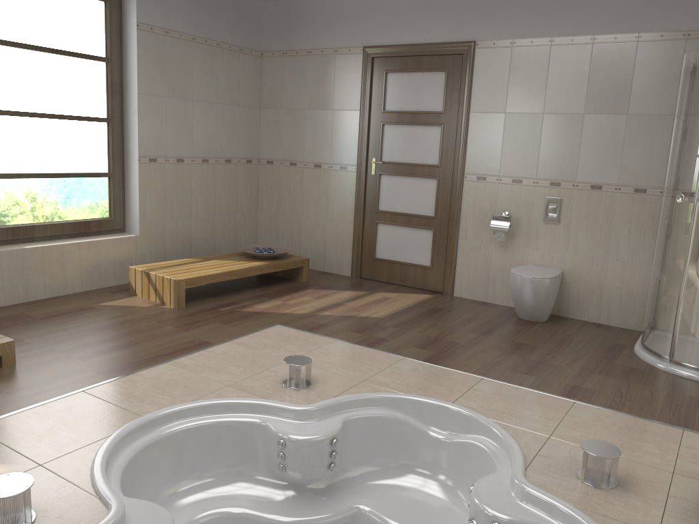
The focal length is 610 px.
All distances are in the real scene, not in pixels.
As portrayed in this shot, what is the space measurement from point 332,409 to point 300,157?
11.7ft

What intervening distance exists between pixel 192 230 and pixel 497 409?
362 cm

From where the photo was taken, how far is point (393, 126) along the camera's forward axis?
5.45 meters

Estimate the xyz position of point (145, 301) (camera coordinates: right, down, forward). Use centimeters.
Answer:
(-155, 30, 460)

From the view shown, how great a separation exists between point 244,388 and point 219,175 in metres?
3.23

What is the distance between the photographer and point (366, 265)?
5.77 meters

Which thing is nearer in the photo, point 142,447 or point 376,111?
point 142,447

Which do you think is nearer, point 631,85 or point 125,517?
point 125,517

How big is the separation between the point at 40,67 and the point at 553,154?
391 cm

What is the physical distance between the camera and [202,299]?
15.6 feet

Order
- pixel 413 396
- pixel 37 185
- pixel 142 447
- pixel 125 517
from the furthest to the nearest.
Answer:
pixel 37 185
pixel 413 396
pixel 142 447
pixel 125 517

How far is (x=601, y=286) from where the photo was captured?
182 inches

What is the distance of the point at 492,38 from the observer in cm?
483

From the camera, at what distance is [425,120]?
5252mm

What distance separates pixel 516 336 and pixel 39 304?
11.2ft

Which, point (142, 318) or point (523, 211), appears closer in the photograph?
point (142, 318)

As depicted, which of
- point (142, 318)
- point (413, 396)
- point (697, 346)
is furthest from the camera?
point (142, 318)

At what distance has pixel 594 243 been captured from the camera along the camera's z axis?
4613 mm

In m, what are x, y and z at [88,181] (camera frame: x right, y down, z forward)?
(-2.12, -0.66, 4.91)

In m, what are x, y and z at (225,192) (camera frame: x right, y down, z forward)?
(-1.22, -0.69, 5.97)

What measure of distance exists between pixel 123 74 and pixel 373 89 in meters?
2.14

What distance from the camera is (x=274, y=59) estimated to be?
19.8ft

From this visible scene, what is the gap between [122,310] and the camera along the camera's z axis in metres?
4.36
